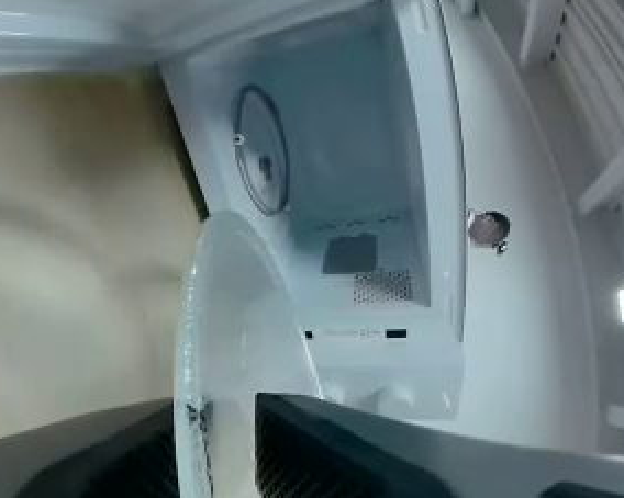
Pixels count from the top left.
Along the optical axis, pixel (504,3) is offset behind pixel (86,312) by 318.2 centimeters.
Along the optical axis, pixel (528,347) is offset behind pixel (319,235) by 206.3 centimeters.
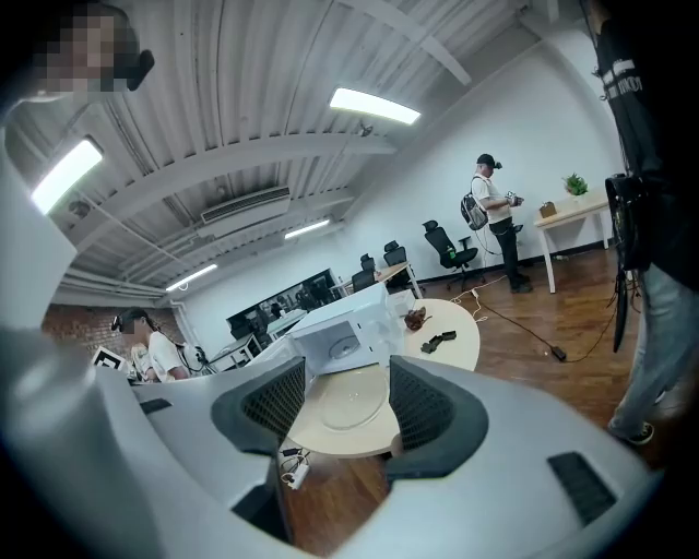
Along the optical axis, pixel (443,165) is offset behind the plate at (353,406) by 166.9 centimeters.
